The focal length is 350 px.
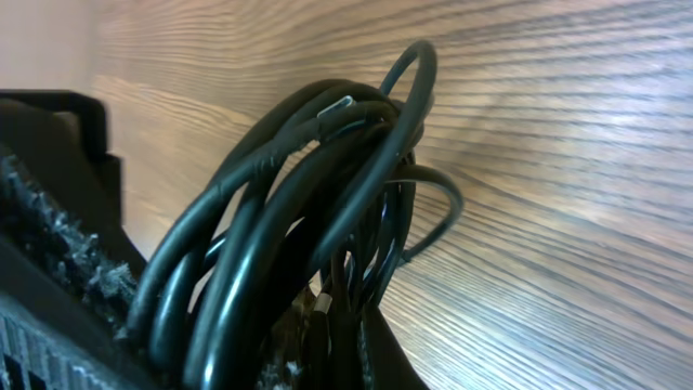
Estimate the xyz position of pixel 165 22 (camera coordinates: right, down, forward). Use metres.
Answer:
(-0.241, -0.231, 0.470)

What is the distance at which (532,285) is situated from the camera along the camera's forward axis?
0.615ft

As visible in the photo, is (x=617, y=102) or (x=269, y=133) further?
(x=617, y=102)

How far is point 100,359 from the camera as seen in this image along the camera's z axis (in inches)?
2.06

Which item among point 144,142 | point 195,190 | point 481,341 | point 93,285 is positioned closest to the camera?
point 93,285

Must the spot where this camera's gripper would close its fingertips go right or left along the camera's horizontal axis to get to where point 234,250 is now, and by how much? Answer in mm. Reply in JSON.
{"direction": "left", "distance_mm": 19}

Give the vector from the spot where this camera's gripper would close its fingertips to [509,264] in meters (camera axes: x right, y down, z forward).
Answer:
(0.093, 0.005, 0.100)

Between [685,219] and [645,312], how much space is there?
45 millimetres

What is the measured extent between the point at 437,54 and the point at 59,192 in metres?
0.208

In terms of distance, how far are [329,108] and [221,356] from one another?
2.13 inches

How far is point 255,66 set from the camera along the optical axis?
341mm

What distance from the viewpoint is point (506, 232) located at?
0.196m

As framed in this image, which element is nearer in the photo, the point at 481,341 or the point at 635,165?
the point at 635,165

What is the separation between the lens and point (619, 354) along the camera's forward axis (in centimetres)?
16.4

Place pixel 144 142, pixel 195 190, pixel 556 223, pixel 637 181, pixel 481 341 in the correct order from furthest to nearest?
pixel 144 142, pixel 195 190, pixel 481 341, pixel 556 223, pixel 637 181

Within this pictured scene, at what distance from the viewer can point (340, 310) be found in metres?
0.081

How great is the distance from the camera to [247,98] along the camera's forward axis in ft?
1.149

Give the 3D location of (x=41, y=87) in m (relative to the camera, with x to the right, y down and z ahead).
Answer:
(-0.562, -0.197, 0.648)

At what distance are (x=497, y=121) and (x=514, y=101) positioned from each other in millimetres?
14

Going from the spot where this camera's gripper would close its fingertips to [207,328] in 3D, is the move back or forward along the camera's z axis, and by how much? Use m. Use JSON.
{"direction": "back", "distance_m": 0.038}

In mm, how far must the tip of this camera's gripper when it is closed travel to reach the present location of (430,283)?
145

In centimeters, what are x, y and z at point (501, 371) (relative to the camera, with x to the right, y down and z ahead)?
(9.0, 10.1, 19.8)

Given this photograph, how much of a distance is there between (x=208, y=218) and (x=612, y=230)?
183 millimetres

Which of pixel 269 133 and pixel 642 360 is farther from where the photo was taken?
pixel 642 360

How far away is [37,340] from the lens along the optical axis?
0.053 metres

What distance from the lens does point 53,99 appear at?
0.356 ft
